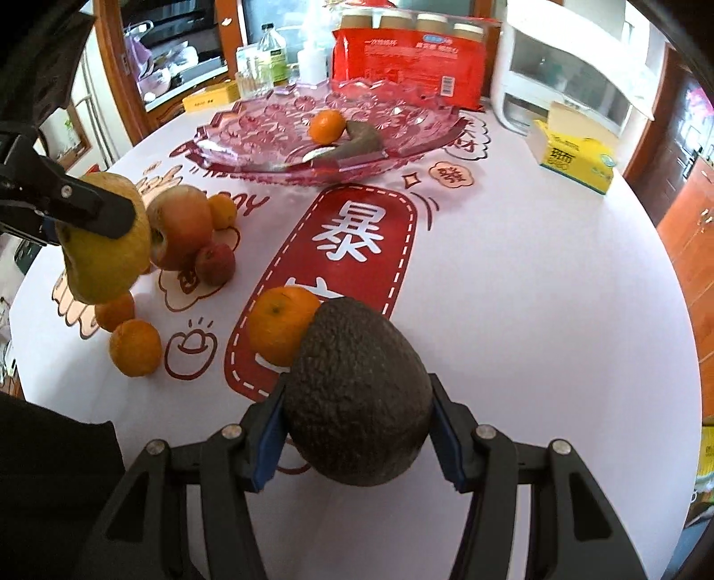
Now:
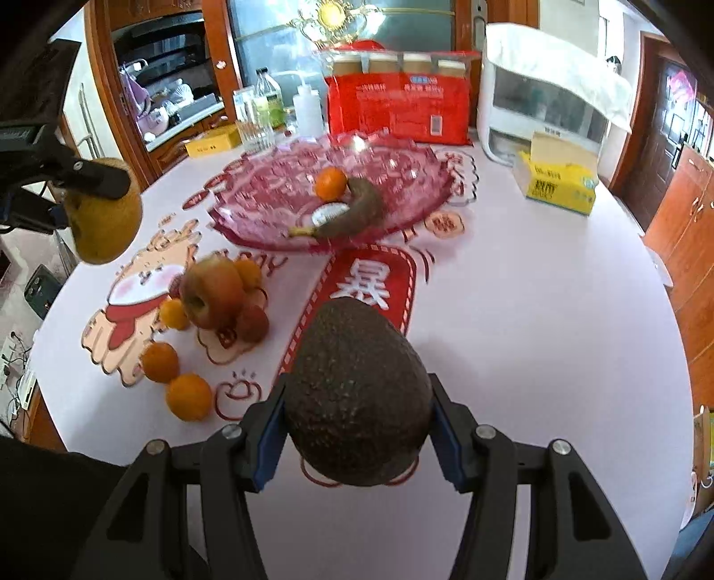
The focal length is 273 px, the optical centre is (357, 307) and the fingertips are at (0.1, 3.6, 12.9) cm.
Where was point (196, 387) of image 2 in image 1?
[143, 336]
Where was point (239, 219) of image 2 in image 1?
[220, 154]
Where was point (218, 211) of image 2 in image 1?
[197, 143]
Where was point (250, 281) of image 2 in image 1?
[223, 219]
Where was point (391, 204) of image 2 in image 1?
[392, 146]
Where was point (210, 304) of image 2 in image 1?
[169, 238]
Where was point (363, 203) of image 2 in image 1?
[361, 141]
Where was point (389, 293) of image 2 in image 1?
[383, 237]
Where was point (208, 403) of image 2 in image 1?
[157, 357]
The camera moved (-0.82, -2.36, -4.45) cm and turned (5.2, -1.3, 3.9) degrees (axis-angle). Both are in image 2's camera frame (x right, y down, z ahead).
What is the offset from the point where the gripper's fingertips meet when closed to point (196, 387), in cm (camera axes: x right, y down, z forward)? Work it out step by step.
Same point in image 1: (143, 336)
Lens distortion: too large to triangulate
Depth by eye ~ 18.0 cm
Right of the camera ~ -12.6 cm
Down from the camera ~ 6.3 cm
Offset = (right, down, depth) - fingertips = (-12.6, 6.3, 18.0) - (0.1, 3.6, 12.9) = (-12.7, 2.7, 5.1) cm
Between the fingers? no
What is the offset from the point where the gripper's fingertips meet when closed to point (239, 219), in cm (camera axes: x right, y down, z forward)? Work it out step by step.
Same point in image 1: (220, 154)
Lens distortion: too large to triangulate
Depth by eye ~ 27.2 cm
Right of the camera ~ -13.1 cm
Down from the camera ~ -9.7 cm
Offset = (right, down, depth) - fingertips = (-13.1, -9.7, 27.2) - (0.1, 3.6, 12.9) = (-13.2, -13.3, 14.3) cm
Between the fingers? no
